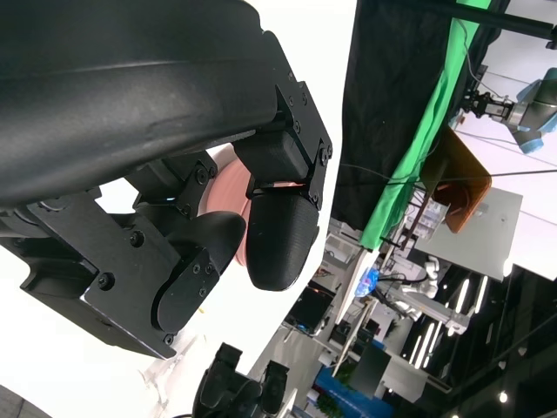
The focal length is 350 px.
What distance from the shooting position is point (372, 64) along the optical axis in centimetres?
80.8

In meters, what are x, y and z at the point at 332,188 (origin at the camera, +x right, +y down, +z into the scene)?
(0.105, -0.044, 0.732)

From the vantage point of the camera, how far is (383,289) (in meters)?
2.841

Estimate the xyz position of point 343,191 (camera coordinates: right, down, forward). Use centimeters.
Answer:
(19.3, -5.8, 111.1)

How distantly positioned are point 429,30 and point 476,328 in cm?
532.1

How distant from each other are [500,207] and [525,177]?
24.52 inches

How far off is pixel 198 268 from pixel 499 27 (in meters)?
0.762

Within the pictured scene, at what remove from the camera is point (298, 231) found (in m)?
0.127

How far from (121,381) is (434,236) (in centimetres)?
139.8

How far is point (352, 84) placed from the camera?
860 millimetres

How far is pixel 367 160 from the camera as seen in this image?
98.9cm

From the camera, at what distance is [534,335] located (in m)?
3.913

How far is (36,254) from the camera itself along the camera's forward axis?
7.7 centimetres

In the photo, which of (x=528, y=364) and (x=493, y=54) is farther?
(x=528, y=364)

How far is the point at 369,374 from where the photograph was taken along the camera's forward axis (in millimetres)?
3545

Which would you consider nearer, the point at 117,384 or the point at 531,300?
the point at 117,384

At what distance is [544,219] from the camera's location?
208.1 cm

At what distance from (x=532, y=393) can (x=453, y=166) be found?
366.8 cm

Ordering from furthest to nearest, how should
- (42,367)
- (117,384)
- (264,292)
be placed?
(264,292) > (117,384) > (42,367)

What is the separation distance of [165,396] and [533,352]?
4.663 metres

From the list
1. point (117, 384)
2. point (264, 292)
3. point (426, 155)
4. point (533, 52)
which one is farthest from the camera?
point (533, 52)

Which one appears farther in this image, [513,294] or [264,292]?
[513,294]

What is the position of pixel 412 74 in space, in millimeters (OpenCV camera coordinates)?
(295, -307, 782)
